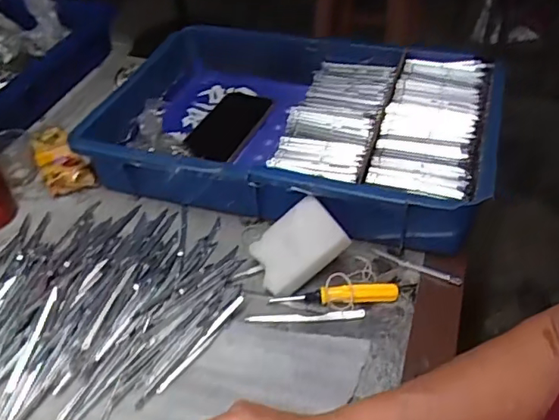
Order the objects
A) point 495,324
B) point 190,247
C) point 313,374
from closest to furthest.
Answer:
point 313,374
point 190,247
point 495,324

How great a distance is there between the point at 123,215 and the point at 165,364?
20.6 cm

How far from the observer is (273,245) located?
497 millimetres

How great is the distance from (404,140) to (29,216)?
1.330 feet

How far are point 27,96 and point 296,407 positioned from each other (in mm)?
537

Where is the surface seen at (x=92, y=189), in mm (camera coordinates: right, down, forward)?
(-211, -23, 615)

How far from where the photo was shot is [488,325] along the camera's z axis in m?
1.20

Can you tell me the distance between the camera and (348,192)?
47.8 centimetres

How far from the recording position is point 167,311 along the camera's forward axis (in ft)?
1.54

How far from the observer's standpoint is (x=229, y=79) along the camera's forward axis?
0.74m

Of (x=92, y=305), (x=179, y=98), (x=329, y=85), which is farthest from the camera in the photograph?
(x=179, y=98)

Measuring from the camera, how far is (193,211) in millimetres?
591

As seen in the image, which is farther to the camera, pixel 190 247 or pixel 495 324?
pixel 495 324

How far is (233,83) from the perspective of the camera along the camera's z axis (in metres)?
0.73

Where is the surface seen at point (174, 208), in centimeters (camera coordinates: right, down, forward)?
(-11.3, -0.1, 58.8)

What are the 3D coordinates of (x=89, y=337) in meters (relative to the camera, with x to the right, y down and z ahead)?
(-0.158, 0.106, 0.452)

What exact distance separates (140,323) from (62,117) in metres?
0.41

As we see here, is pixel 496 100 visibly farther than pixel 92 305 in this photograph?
Yes

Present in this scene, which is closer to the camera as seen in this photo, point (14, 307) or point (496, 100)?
point (14, 307)

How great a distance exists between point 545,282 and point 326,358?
95.3cm

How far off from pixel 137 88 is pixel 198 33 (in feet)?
0.36

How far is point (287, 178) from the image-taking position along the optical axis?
0.49 metres

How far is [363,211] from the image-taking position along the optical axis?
494 mm
